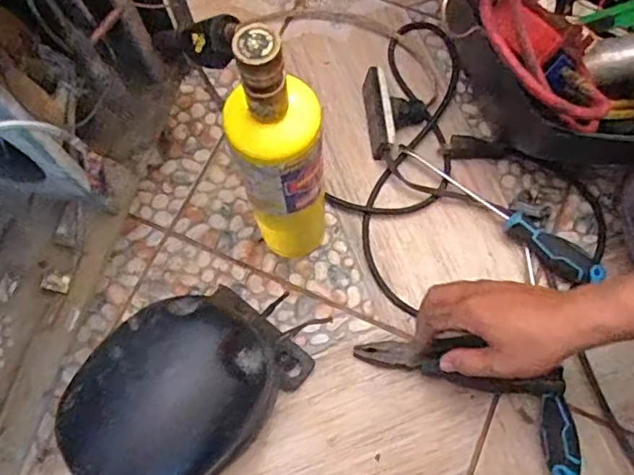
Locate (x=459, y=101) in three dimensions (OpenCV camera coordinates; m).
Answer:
(0.175, -0.167, 0.683)

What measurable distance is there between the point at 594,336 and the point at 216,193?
425 mm

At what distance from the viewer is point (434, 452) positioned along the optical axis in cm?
56.2

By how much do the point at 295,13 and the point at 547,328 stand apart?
517mm

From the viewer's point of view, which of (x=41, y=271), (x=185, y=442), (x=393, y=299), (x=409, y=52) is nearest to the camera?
(x=185, y=442)

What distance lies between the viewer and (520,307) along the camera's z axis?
445 mm

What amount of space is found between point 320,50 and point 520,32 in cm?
29.5

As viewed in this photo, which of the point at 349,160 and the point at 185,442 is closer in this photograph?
the point at 185,442

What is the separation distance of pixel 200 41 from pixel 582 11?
46.7cm

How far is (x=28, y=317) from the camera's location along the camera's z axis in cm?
51.7

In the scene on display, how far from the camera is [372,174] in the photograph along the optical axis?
653mm

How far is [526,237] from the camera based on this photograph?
1.995 ft

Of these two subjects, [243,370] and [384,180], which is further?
[384,180]

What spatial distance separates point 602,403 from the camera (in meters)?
0.571

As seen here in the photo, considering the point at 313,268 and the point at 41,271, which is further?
the point at 313,268

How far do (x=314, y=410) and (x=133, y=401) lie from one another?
0.221 m

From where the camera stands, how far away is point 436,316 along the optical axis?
19.48 inches

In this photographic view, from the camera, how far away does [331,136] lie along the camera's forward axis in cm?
67.7

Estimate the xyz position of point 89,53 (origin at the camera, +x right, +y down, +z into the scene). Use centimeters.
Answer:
(-17.9, -14.6, 43.9)

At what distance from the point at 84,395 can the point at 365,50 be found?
20.36 inches

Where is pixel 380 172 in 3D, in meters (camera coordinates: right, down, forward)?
(0.075, -0.076, 0.649)

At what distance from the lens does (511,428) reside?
0.564 meters

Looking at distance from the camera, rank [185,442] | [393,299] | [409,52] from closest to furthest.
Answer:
[185,442] → [393,299] → [409,52]
